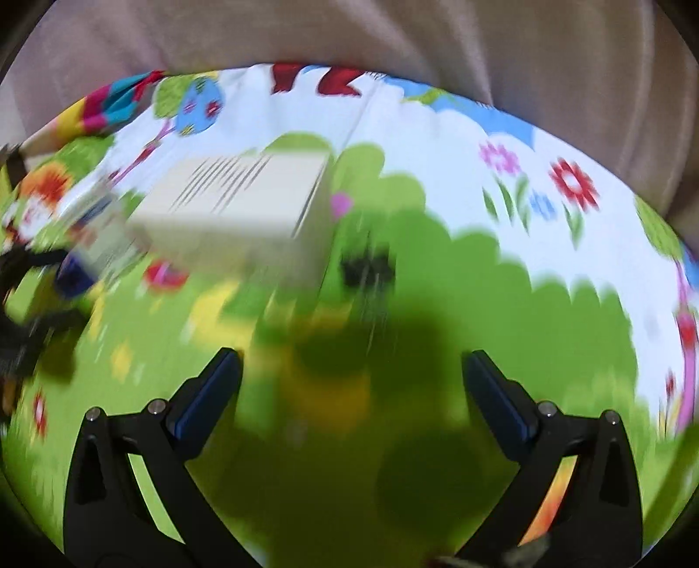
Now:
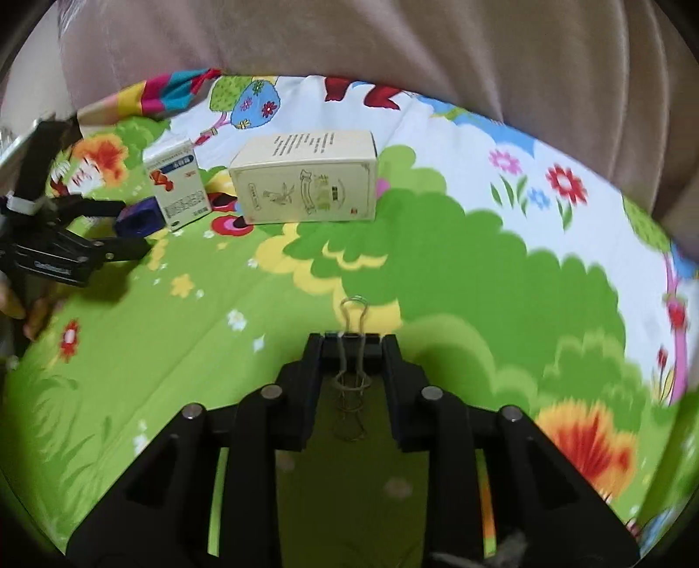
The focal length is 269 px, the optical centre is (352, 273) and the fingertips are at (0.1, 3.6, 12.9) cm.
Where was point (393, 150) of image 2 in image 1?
[355, 152]
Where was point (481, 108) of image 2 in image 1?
[465, 87]
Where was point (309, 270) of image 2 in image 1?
[253, 335]
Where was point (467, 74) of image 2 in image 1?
[447, 47]
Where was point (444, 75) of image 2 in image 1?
[417, 50]
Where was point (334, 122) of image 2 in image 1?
[283, 119]
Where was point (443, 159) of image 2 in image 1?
[420, 159]
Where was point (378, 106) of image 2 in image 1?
[335, 94]
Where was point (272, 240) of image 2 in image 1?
[208, 293]
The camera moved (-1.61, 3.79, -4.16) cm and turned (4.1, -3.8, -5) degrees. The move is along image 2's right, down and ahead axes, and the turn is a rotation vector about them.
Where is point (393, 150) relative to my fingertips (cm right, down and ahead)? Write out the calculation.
Match in image 1: (355, 152)
Lens distortion: too large to triangulate
Estimated depth ≈ 22.0 cm
Right of the camera ≈ 3.7 cm
Down from the camera ≈ -11.0 cm
From the fingertips = (right, down, depth) - fingertips = (3.7, -11.0, 22.0) - (0.1, 3.6, 12.9) = (3.6, -14.6, 9.1) cm
Would the fingertips close on that exact spot? no
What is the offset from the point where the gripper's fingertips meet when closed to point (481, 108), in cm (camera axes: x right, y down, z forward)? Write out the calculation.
Match in image 1: (465, 87)
Lens distortion: too large to triangulate
Estimated depth ≈ 20.0 cm
Right of the camera ≈ 12.4 cm
Down from the camera ≈ -15.9 cm
From the fingertips = (right, down, depth) - fingertips = (12.4, -15.9, 20.0) - (0.1, 3.6, 12.9) = (12.3, -19.5, 7.1) cm
Would the fingertips close on that exact spot? no
